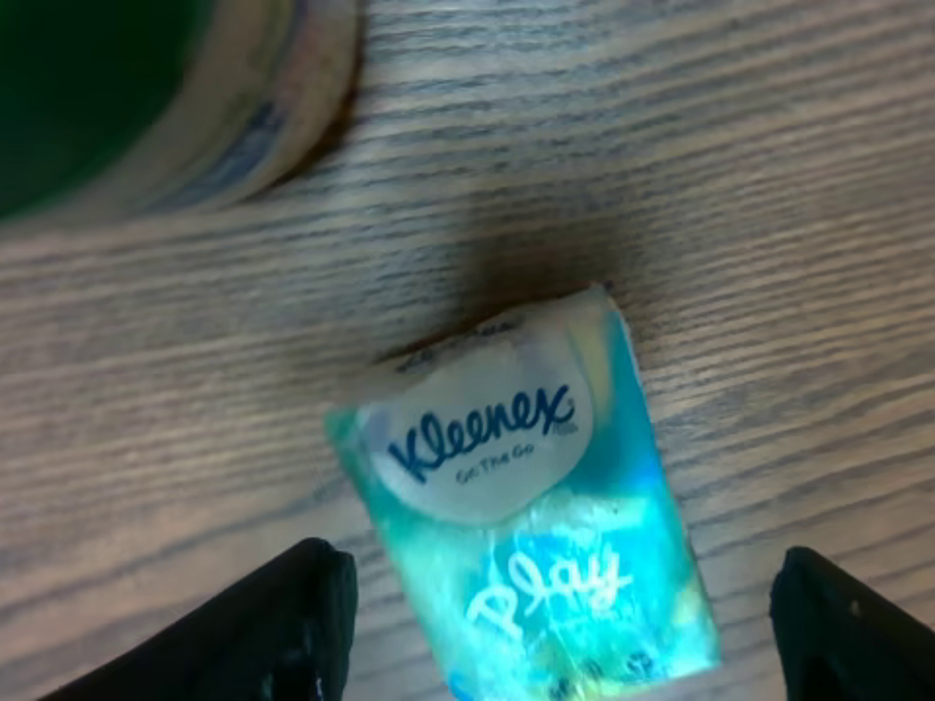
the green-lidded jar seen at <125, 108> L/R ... Left.
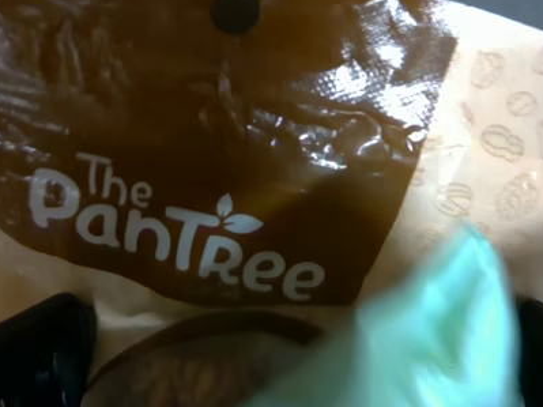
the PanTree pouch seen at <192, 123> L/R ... Left.
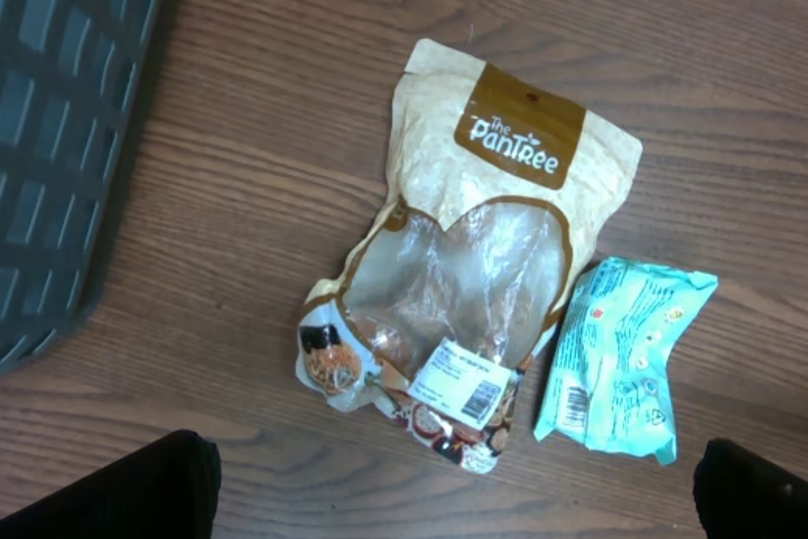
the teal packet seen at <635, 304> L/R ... Right.
